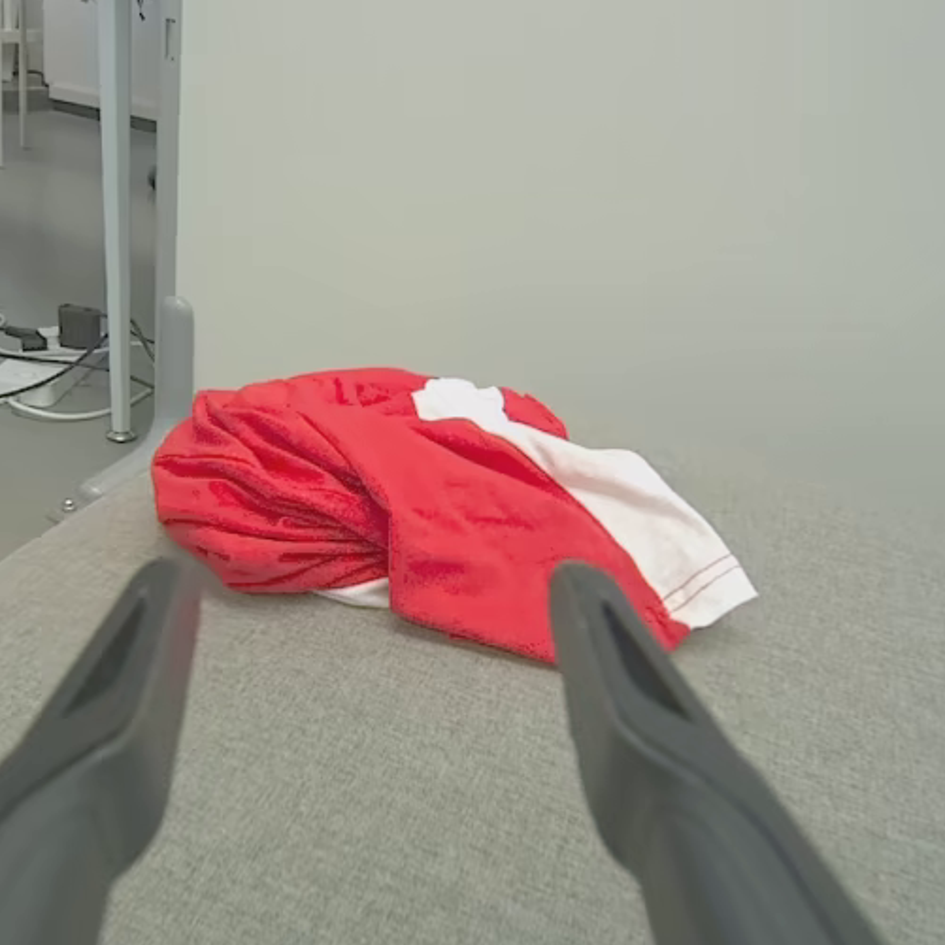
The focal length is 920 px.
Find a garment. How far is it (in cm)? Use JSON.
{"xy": [391, 489], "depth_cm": 32.0}
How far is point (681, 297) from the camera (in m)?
0.765
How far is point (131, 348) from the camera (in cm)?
115.1
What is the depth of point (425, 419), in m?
0.381
